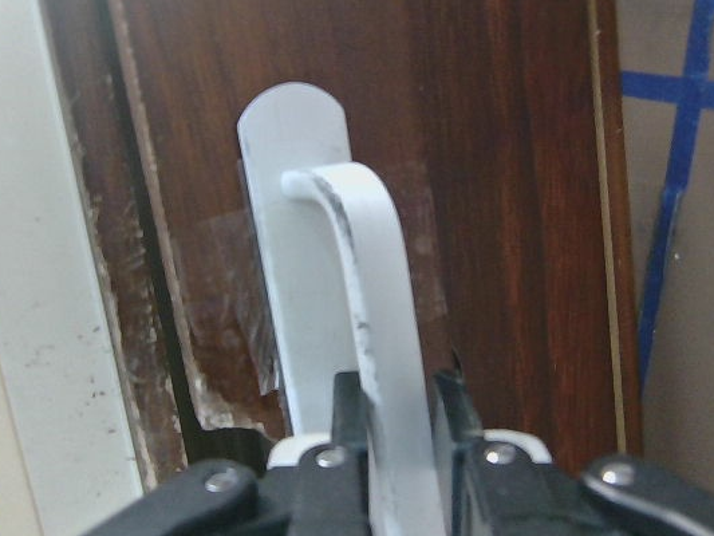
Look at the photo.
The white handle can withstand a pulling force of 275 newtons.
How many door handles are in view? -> One
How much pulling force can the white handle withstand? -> The white handle can withstand a pulling force of 275 newtons.
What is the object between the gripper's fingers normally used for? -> Pulling a door open or closed
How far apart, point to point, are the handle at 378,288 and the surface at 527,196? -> approx. 11.9 cm
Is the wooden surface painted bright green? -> No, the wooden surface is dark reddish brown.
